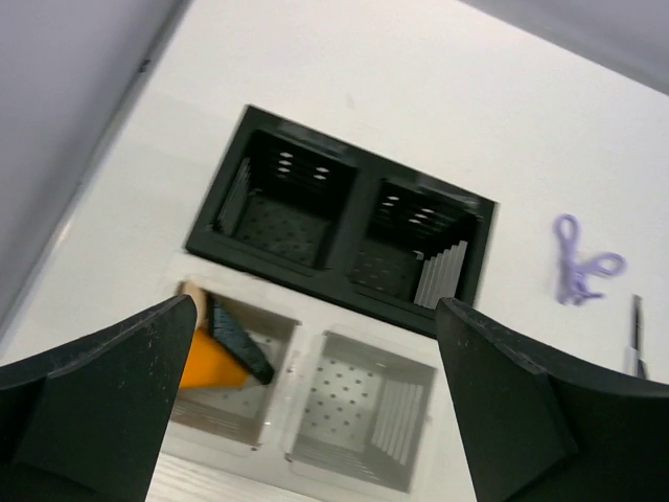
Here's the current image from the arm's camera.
Question: Which horizontal direction does the slotted organizer at pixel (361,298) take toward the orange tube in this image, right or left?
Answer: left

Question: Is the slotted organizer at pixel (361,298) wider than 200 mm in width?
Answer: nope

